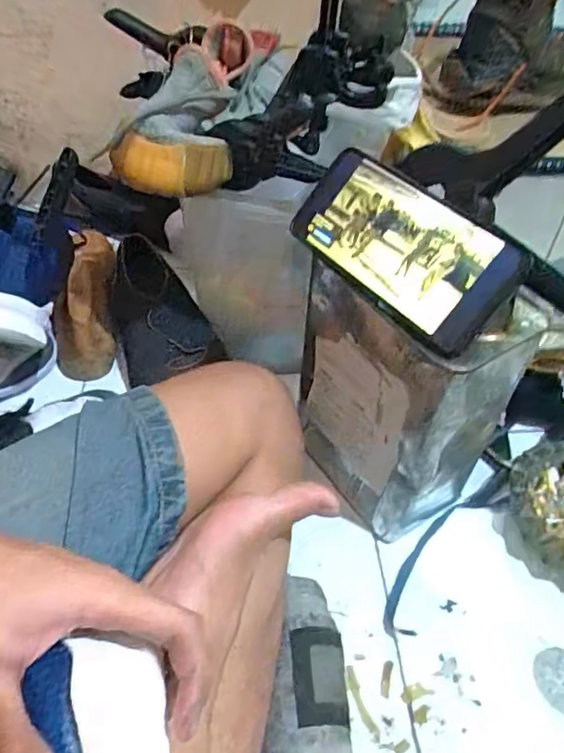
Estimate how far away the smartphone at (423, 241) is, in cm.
39.1
